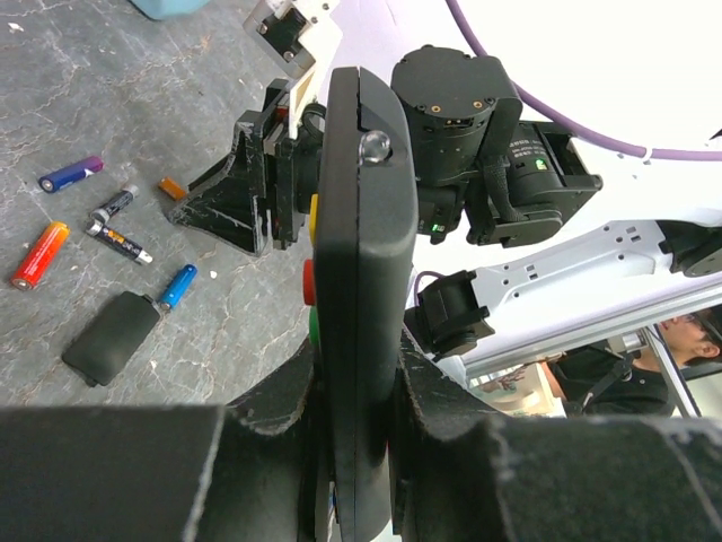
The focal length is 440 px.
Q: How far off is the black cover at (111, 335) from the remote control at (359, 203)? Answer in mm. Answer in a sentence.
A: The Euclidean distance from the remote control at (359, 203) to the black cover at (111, 335) measures 245mm.
Q: How far does the black cover at (111, 335) lie from the point of view of this shot? Answer in mm. Answer in a sentence.
A: From the lens, the black cover at (111, 335) is about 251mm away.
Q: distance from camera to the spot at pixel (93, 428)? Answer in mm. Answer in a sentence.
A: The spot at pixel (93, 428) sits 32mm from the camera.
Q: How far off is the spot at pixel (261, 71) from whoever took this picture? Answer in mm. Answer in a sentence.
A: The range from the camera to the spot at pixel (261, 71) is 587mm.
